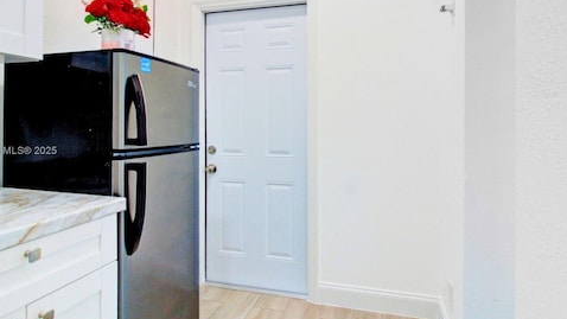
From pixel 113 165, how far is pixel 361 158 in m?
1.62

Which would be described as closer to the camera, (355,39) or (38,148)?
(38,148)

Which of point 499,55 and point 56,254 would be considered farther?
point 499,55

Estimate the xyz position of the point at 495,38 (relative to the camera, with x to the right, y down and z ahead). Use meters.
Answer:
(0.89, -0.51, 1.48)

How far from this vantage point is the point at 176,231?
1.61 m

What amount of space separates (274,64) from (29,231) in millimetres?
1997

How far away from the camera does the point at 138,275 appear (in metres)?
1.36

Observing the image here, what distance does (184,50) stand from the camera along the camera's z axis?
2723mm

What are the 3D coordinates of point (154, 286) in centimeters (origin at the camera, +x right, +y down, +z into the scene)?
(-52, 51, 146)

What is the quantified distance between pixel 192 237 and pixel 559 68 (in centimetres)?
156

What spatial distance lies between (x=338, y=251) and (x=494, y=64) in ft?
5.07

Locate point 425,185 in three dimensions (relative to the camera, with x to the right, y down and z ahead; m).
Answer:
(0.92, 0.17, 2.33)

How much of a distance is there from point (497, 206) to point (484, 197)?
6 cm

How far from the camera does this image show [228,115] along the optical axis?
2.74 m

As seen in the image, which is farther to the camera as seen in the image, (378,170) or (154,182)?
(378,170)

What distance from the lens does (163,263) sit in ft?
4.96

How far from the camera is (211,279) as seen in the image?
2.86m

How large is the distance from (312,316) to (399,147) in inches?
49.2

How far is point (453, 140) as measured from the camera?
1861mm

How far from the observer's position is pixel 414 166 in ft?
7.70

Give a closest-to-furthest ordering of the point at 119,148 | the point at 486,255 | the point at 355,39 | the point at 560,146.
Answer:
the point at 560,146 < the point at 119,148 < the point at 486,255 < the point at 355,39

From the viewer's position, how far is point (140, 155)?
4.51 feet

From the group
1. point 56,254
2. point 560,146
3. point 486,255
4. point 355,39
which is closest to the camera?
point 560,146
